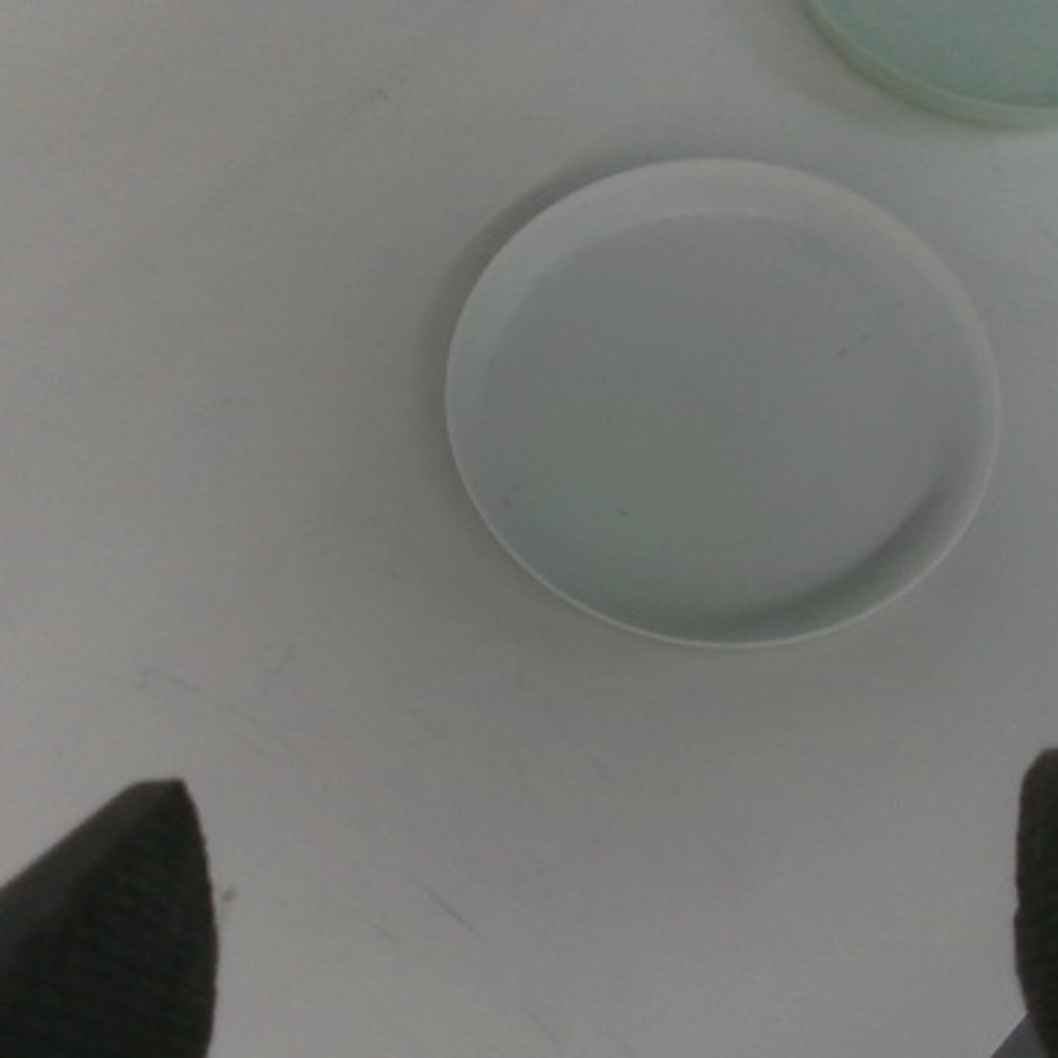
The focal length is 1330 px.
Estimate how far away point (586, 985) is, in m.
0.40
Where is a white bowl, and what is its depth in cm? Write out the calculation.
Position in the image: (724, 398)
Edges: (445, 402), (1000, 402)
Span in pixels = 1000 − 445 = 555 px
Actual span ≈ 19.2 cm
Distance = focal length × actual span ÷ span in pixels = 1330 × 19.2 ÷ 555 = 46.0 cm
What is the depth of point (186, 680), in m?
0.43
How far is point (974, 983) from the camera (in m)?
0.40
